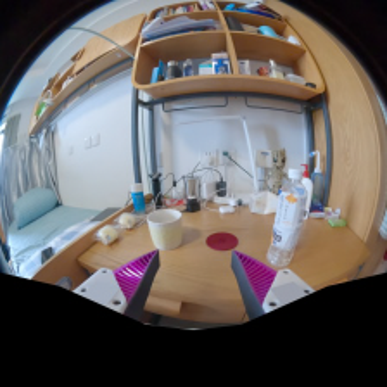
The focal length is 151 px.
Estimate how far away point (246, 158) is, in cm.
70.6
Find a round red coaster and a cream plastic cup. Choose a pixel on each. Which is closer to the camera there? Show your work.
Round red coaster: at (221, 241), depth ≈ 39.3 cm
Cream plastic cup: at (165, 228), depth ≈ 34.2 cm
Comparison: 34.2 < 39.3
Closer to the camera: cream plastic cup
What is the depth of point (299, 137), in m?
0.613
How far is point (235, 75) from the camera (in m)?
0.382
